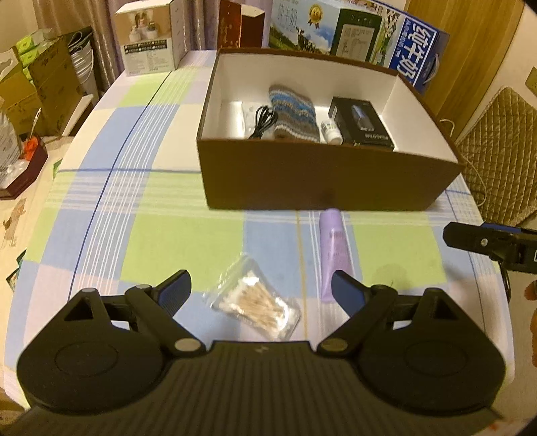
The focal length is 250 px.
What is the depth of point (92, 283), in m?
0.25
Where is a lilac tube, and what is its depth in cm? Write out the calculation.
Location: (332, 248)
Edge pixels: (320, 256), (350, 255)
Apparent span = √((350 - 320)² + (256 - 255)²) = 30 px
Real span ≈ 3.5 cm
Depth = focal length × real span / apparent span = 250 × 3.5 / 30 = 29.2 cm
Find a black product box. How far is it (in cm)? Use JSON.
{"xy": [362, 122], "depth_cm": 37.3}
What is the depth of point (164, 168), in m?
0.35
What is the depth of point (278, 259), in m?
0.29
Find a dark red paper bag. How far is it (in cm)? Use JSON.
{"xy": [240, 24], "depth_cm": 41.8}
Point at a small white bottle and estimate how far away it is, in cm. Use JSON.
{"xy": [331, 131], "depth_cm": 38.3}
